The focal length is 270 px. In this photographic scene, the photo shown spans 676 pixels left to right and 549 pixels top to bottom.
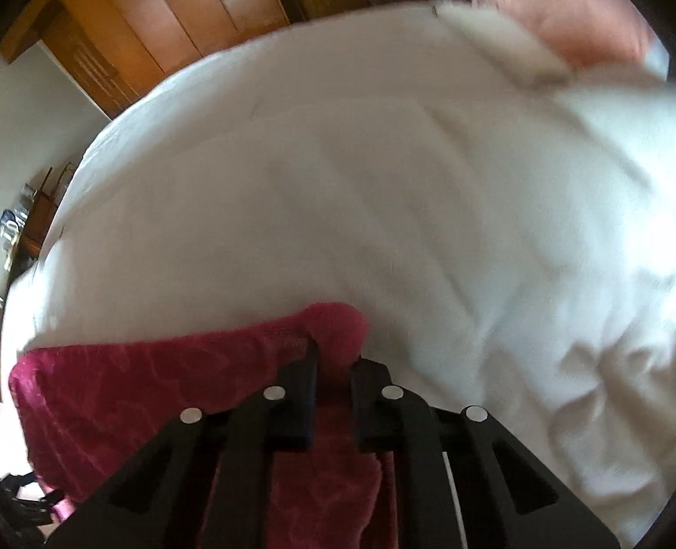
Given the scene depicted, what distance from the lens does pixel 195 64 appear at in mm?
826

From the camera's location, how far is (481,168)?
13.3cm

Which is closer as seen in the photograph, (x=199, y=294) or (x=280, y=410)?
(x=280, y=410)

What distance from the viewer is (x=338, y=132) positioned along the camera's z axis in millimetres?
160

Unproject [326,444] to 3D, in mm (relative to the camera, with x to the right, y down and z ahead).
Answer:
(-4, 72, 99)

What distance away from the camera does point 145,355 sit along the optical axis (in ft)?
0.432

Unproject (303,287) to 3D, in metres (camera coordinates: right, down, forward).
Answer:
(-0.018, 0.007, 0.138)

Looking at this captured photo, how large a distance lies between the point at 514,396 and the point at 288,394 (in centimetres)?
11.6

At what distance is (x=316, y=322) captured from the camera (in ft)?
0.376

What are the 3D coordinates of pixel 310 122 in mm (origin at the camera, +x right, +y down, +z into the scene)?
(-18, -107, 169)

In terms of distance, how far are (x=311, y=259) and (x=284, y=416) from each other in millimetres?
88

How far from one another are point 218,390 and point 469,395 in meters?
0.125

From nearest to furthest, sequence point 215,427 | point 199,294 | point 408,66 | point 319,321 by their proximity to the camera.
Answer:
point 215,427 → point 319,321 → point 199,294 → point 408,66

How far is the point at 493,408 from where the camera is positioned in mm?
110

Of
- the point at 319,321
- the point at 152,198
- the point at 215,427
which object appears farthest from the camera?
the point at 152,198

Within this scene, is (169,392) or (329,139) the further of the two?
(329,139)

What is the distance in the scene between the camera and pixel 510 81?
36.0 centimetres

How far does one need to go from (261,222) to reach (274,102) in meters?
0.464

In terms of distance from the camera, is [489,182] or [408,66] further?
[408,66]

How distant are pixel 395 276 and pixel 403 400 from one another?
0.231 ft

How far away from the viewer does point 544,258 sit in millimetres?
120

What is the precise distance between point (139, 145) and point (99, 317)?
0.734 metres

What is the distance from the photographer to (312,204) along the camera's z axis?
150mm
